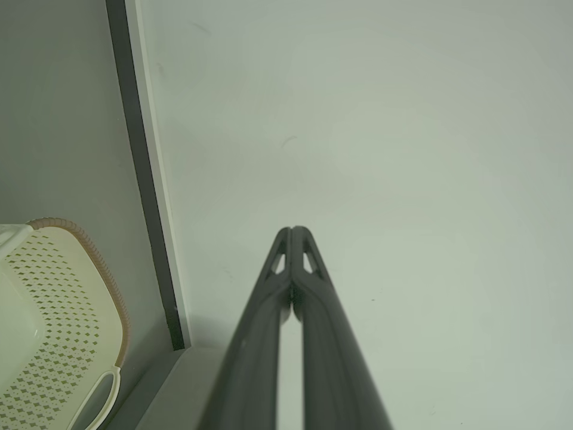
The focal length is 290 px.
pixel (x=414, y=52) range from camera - 10.9 in.
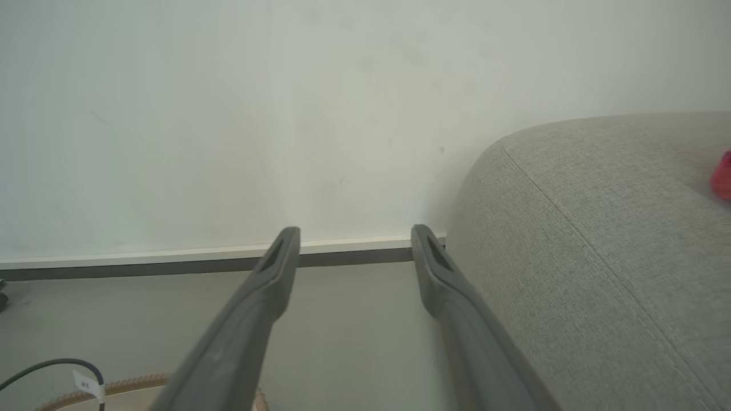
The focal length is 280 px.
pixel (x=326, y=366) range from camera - 17.9 in.
